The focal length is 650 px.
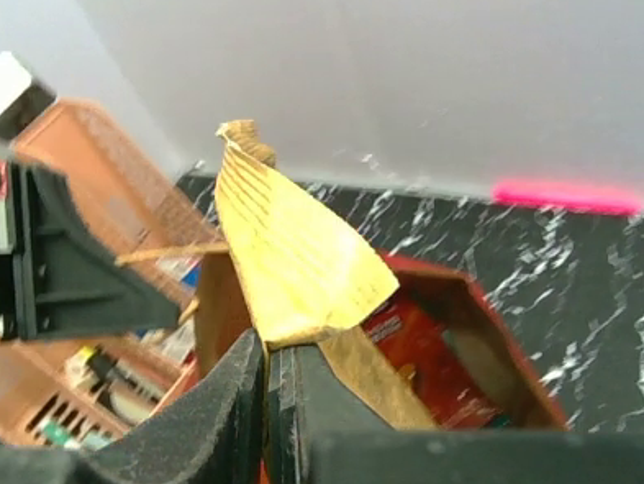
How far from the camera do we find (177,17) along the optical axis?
834 millimetres

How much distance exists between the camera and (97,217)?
78.3cm

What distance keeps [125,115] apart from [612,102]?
26.67 inches

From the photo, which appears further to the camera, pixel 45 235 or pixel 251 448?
pixel 45 235

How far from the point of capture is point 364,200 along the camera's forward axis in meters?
0.860

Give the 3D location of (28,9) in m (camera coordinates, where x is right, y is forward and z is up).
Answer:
(-0.381, 0.835, 0.302)

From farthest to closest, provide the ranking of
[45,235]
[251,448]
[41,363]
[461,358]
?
[41,363] > [461,358] > [45,235] > [251,448]

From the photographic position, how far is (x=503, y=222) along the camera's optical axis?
75.0cm

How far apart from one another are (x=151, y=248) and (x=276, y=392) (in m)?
0.784

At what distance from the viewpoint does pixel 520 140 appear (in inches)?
28.49

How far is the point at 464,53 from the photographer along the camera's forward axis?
26.71 inches

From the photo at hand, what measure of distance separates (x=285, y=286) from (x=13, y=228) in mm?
261

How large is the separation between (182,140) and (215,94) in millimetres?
150

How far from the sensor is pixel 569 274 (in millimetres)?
669

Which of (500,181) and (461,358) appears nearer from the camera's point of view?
(461,358)

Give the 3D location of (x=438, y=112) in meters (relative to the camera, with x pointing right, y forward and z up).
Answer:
(0.133, 0.751, 0.148)

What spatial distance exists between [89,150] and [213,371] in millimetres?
726

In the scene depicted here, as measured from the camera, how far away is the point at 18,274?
0.349 meters

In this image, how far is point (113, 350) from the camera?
2.538 feet

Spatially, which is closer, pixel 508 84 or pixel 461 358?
pixel 461 358

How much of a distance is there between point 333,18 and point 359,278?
25.31 inches

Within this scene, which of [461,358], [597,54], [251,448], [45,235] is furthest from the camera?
[597,54]

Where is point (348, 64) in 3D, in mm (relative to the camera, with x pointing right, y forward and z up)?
(30, 762, 206)
